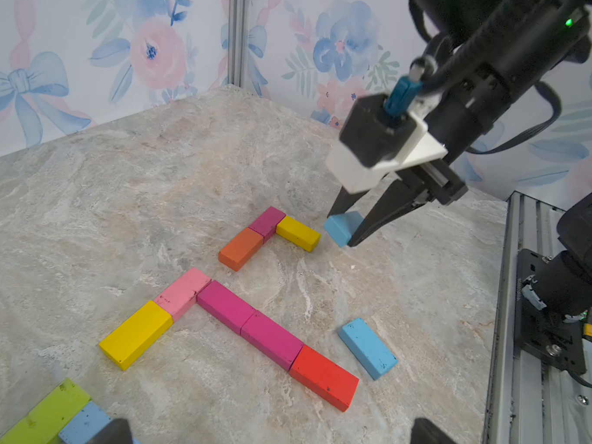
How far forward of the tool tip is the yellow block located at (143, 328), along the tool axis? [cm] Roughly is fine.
16 cm
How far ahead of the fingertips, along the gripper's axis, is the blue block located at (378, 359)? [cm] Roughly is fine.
16 cm
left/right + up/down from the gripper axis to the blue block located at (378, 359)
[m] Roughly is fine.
0.11 m right; 0.13 m down
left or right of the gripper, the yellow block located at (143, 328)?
left
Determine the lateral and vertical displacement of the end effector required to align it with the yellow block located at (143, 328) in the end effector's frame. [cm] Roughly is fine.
12 cm left; 9 cm down
